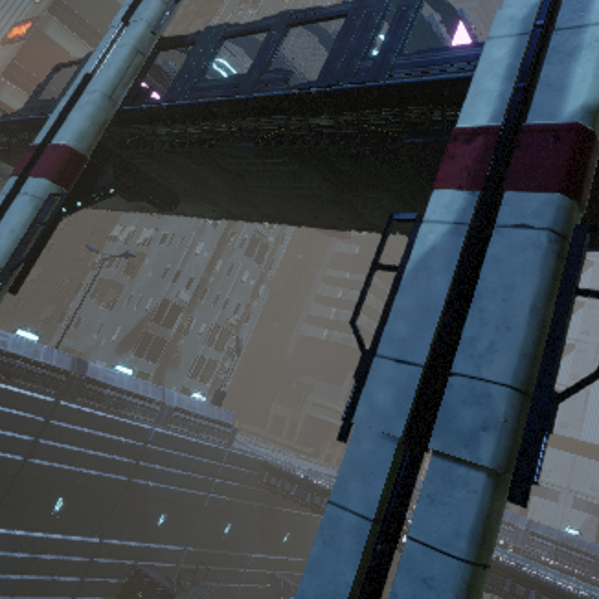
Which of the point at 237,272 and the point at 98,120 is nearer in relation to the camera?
the point at 98,120

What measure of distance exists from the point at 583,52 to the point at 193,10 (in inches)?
2639

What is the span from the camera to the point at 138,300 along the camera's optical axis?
176 ft

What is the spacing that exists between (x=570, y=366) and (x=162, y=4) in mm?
67568

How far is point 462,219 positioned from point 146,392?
31.3 meters

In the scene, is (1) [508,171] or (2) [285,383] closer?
(1) [508,171]

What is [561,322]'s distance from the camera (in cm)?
661

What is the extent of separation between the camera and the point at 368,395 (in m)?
7.59

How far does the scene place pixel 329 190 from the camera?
15.2 m

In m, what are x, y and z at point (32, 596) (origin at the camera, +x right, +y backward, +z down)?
(-12.50, -33.49, 14.18)

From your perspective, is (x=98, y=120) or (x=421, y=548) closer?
(x=421, y=548)

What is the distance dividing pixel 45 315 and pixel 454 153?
2349 inches

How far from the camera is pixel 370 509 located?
703cm

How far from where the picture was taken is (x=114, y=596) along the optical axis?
36694 mm

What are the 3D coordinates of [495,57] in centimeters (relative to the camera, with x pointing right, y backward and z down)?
(307, -849, -380)

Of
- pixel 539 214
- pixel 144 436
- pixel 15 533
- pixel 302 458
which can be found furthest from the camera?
pixel 302 458

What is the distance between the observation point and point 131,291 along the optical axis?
54.6m

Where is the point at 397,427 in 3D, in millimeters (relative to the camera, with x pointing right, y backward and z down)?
(1227, -7150, 1499)

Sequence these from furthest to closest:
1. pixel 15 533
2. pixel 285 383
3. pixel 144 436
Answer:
1. pixel 285 383
2. pixel 144 436
3. pixel 15 533

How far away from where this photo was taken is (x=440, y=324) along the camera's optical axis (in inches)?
285

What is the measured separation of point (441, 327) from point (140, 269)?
5056 cm

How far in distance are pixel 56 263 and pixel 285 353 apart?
28566 millimetres

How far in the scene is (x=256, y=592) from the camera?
44577 mm
